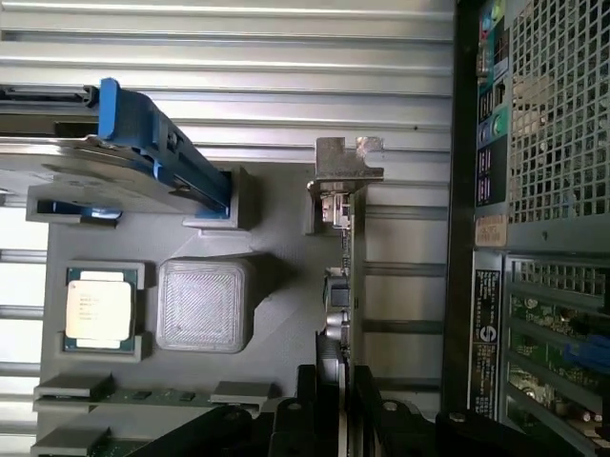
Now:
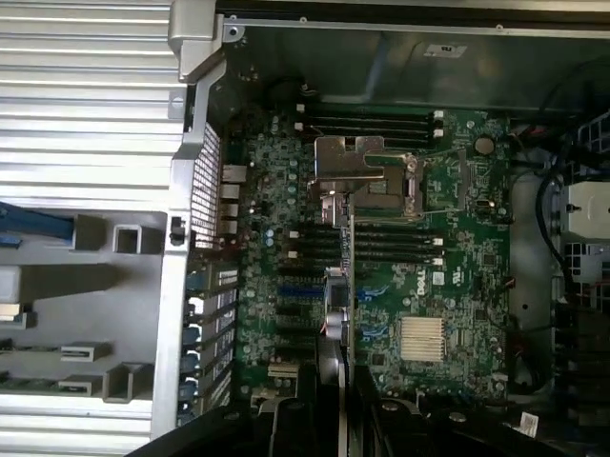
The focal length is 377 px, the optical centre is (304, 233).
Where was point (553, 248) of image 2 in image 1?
out of view
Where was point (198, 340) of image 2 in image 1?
out of view
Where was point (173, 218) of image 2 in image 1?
out of view
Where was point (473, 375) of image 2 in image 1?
out of view
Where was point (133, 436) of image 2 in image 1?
out of view
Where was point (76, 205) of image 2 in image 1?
[208, 155]
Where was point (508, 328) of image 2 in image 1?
out of view
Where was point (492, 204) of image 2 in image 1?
out of view
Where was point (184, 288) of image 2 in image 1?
out of view
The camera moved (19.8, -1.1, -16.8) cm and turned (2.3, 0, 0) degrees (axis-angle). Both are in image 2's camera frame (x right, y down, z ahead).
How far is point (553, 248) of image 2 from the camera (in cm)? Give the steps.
In image 1: out of view, so can't triangulate
Depth by eye ≈ 38.6 cm
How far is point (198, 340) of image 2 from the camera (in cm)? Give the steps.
In image 1: out of view, so can't triangulate
Depth by eye ≈ 28.5 cm
